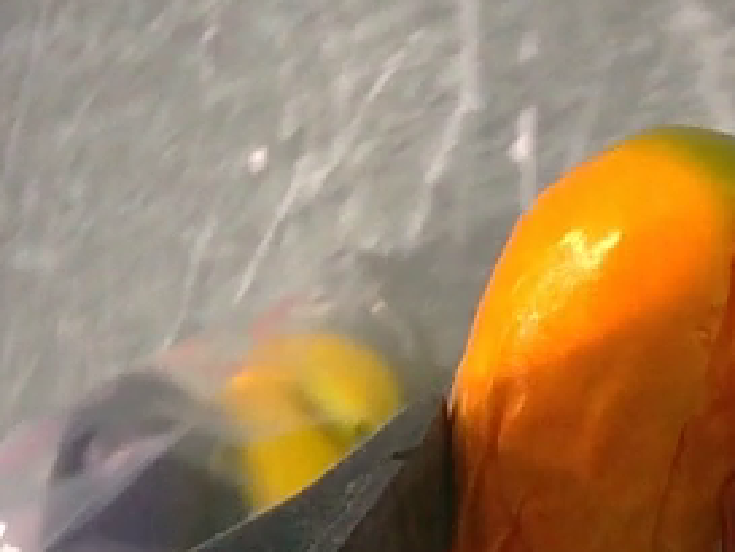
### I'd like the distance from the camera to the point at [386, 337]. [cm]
It's roughly 51.1 cm from the lens.

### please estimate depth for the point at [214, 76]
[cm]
It's 63.1 cm away.

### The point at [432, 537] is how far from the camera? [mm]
I'd say 132 mm.

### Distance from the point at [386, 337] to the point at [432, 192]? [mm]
approx 65 mm

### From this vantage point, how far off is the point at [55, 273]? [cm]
About 74.7 cm from the camera.

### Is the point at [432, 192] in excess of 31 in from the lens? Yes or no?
No.

